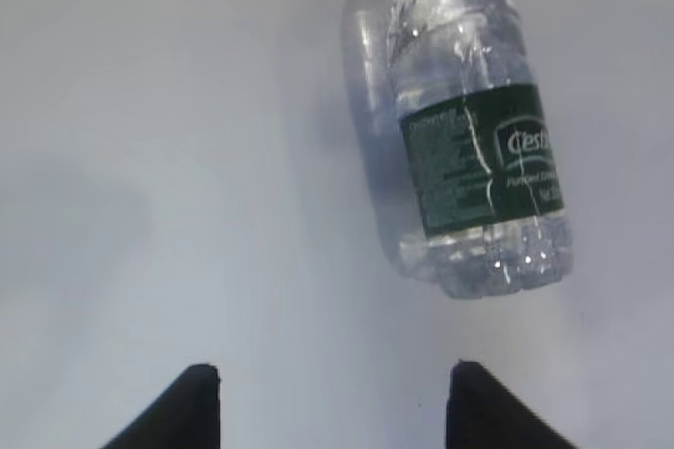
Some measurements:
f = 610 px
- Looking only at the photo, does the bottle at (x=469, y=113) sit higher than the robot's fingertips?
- Yes
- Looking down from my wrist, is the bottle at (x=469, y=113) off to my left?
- No
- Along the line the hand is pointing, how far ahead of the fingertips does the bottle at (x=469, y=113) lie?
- 0.14 m
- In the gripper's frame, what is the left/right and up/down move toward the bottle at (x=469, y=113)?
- Right 0.05 m; up 0.04 m
